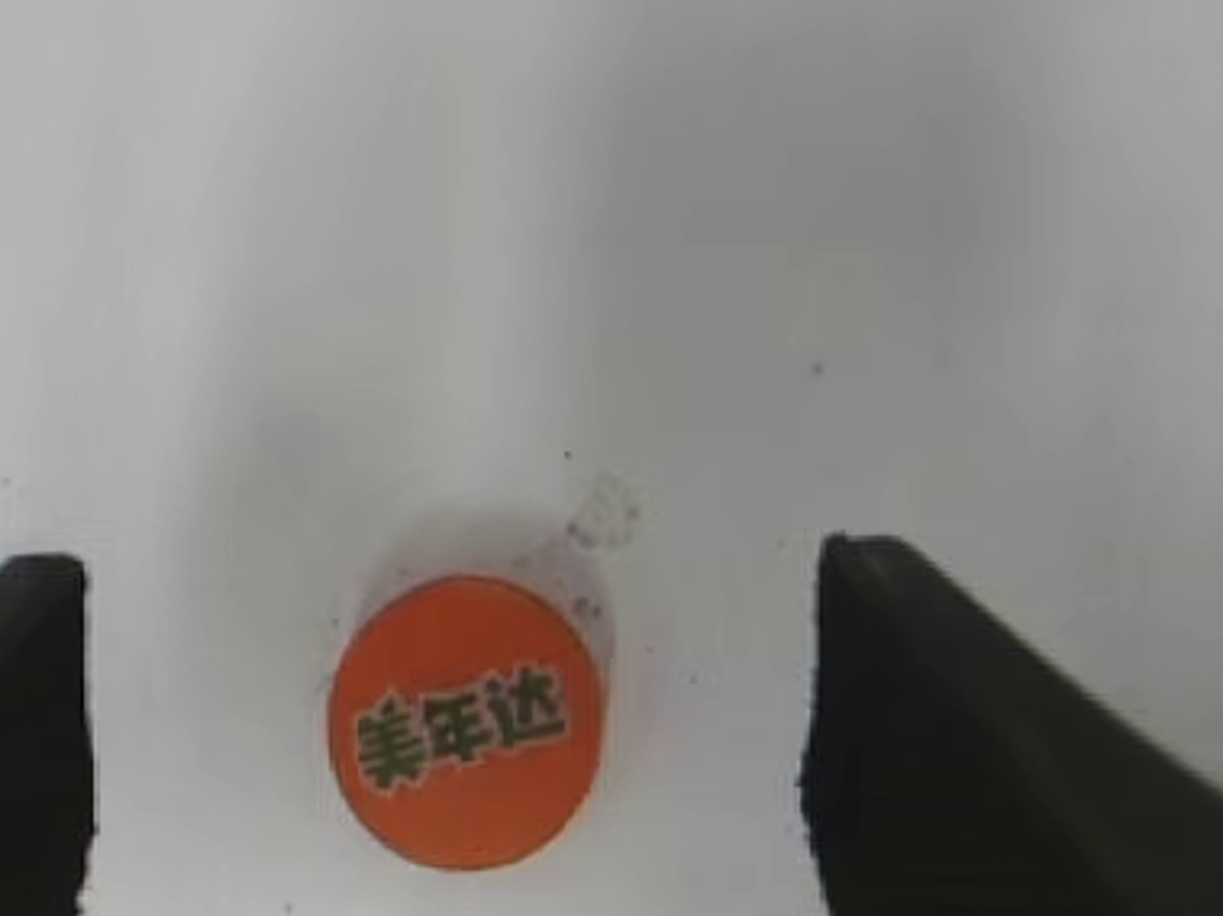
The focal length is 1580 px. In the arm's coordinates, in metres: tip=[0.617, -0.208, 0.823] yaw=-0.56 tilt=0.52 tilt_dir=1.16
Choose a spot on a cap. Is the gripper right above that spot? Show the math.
Cap: pixel (456, 724)
Going straight down, the gripper lands at: (476, 630)
Error right in the picture: about -0.002 m
Error up in the picture: about -0.010 m
Picture right, in the arm's axes = (cos(yaw), sin(yaw)) = (cos(-0.56), sin(-0.56)) = (0.847, -0.531)
Picture up, in the arm's axes = (-sin(yaw), cos(yaw)) = (0.531, 0.847)
Move = error right * picture right + error up * picture up = -0.002 * (0.847, -0.531) + (-0.010) * (0.531, 0.847) = (-0.007, -0.007) m
Goal = tip + move = (0.617, -0.208) + (-0.007, -0.007) = (0.610, -0.215) m
Length of the move = sqrt((-0.007)^2 + (-0.007)^2) = 0.010 m
Lined up (within 0.02 m)? 0.010 < 0.02, so yes
